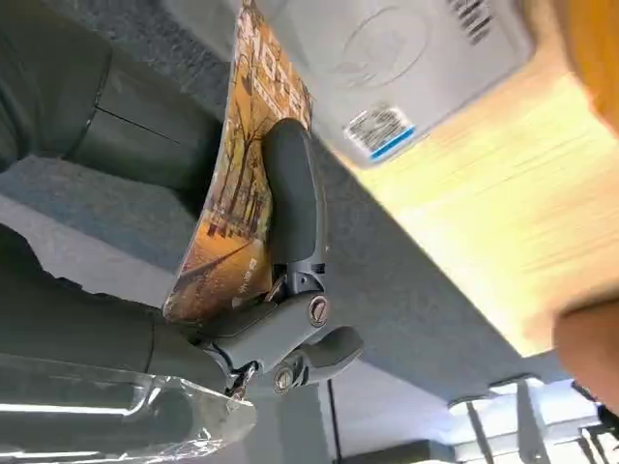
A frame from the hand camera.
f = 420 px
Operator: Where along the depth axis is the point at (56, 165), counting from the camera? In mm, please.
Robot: About 1157 mm.
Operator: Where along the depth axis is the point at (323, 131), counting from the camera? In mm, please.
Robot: About 185 mm.
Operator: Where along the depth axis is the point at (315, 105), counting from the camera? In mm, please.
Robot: About 174 mm.
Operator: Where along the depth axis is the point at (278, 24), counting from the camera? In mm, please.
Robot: About 152 mm.
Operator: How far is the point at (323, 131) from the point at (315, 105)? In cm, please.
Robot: About 1.4 cm.
